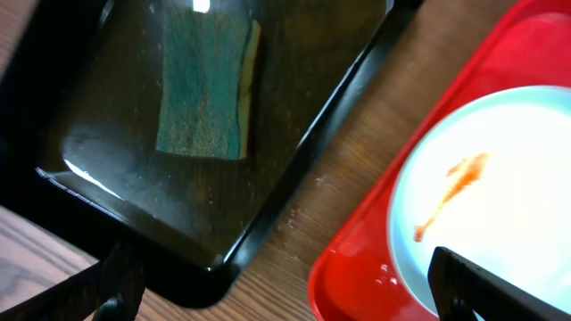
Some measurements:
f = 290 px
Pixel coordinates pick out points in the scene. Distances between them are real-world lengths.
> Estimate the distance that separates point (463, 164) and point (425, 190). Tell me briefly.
Straight-line distance, point (463, 164) to point (425, 190): 3.4 centimetres.
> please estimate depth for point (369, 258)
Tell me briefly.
In camera coordinates, point (369, 258) has a depth of 23.3 centimetres.
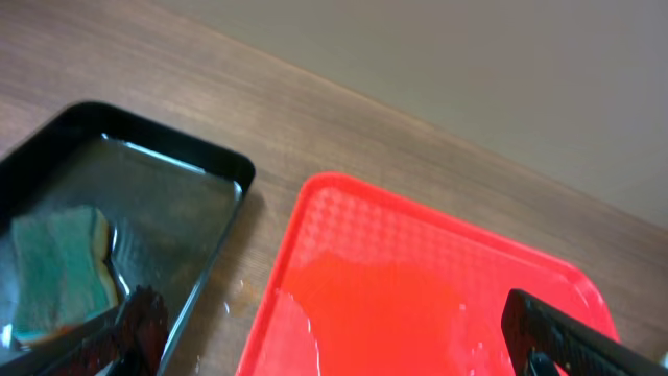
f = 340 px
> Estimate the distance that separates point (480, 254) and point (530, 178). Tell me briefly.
Straight-line distance, point (480, 254) to point (530, 178): 23.0 centimetres.
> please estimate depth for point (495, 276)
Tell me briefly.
In camera coordinates, point (495, 276) has a depth of 40.9 centimetres.
